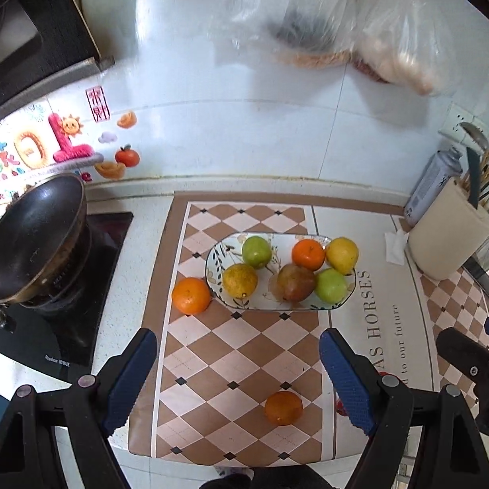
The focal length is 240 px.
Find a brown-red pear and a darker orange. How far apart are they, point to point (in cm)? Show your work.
Brown-red pear: pixel (295, 281), depth ≈ 37.4 cm
Darker orange: pixel (283, 407), depth ≈ 28.7 cm
Offset across the image ≈ 17.0 cm
Depth offset = 37.4 − 28.7 = 8.7 cm
Distance = √(offset across the image² + depth offset²) = √(17.0² + 8.7²) = 19.1 cm
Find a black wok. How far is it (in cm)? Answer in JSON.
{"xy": [32, 243], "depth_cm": 41.3}
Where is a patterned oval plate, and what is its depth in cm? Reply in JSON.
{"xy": [218, 252], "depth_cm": 45.4}
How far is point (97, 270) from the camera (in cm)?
45.2
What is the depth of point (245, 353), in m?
0.378
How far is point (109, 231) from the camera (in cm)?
50.8
